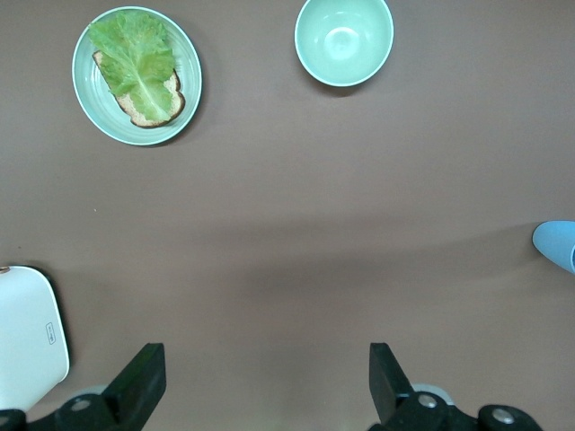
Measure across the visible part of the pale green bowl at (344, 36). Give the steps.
True size: about 13.4 cm
Edges: (295, 43), (392, 43)
Apparent size = 392 - 295 = 97 px
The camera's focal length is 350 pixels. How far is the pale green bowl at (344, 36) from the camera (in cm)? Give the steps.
Depth = focal length * true size / apparent size = 350 * 13.4 / 97 = 48.4 cm
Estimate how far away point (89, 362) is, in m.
0.655
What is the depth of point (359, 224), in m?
0.579
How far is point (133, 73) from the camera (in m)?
0.509
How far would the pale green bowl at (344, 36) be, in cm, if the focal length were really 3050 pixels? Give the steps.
Depth = focal length * true size / apparent size = 3050 * 13.4 / 97 = 421.3 cm
